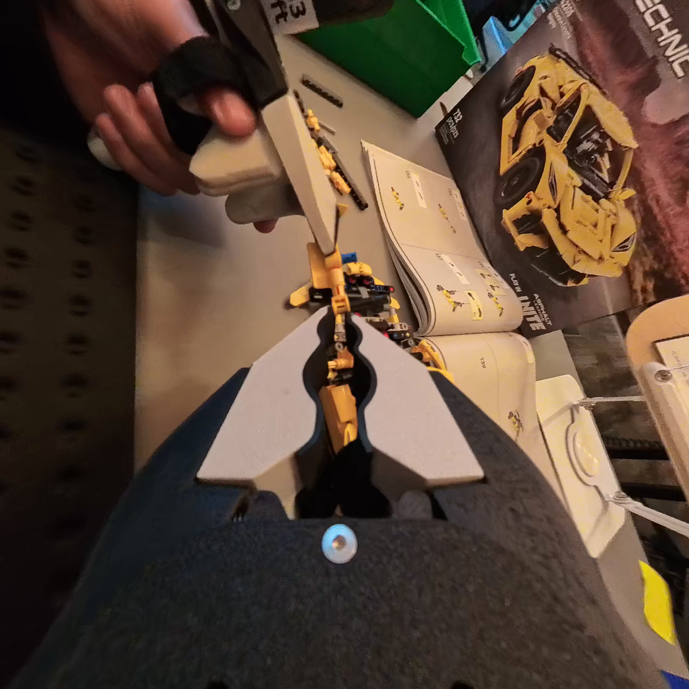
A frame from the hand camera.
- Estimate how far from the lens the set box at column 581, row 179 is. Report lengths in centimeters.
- 35.9 cm or so.
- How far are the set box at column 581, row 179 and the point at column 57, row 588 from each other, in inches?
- I'd say 22.3 in.
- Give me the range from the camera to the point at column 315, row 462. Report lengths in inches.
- That's 2.9 in.
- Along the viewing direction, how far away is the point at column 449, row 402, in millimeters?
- I'd say 83 mm.
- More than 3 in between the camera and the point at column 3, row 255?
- yes
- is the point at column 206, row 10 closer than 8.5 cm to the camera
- no
